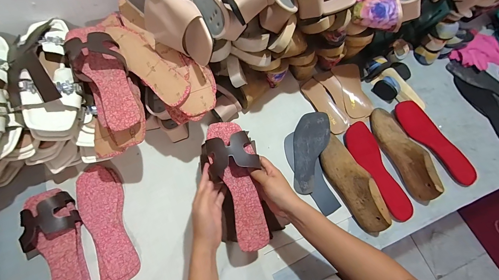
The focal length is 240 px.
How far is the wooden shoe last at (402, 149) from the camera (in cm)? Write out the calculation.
Edges: (378, 108), (434, 198)
Real size ≈ 25.2 cm
Apparent size = √((434 - 378)² + (198 - 108)²) = 106 px
Distance = focal length · real size / apparent size = 240 · 25.2 / 106 = 57.1 cm
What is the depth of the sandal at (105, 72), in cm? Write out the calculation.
Edges: (83, 28), (124, 130)
Real size ≈ 20.0 cm
Apparent size = √((124 - 83)² + (130 - 28)²) = 110 px
Distance = focal length · real size / apparent size = 240 · 20.0 / 110 = 43.6 cm
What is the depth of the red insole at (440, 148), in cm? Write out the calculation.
Edges: (398, 103), (472, 184)
Real size ≈ 27.7 cm
Apparent size = √((472 - 398)² + (184 - 103)²) = 110 px
Distance = focal length · real size / apparent size = 240 · 27.7 / 110 = 60.4 cm
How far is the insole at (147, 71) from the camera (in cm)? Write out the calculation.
Edges: (108, 26), (179, 105)
Real size ≈ 20.4 cm
Apparent size = √((179 - 108)² + (105 - 26)²) = 106 px
Distance = focal length · real size / apparent size = 240 · 20.4 / 106 = 46.2 cm
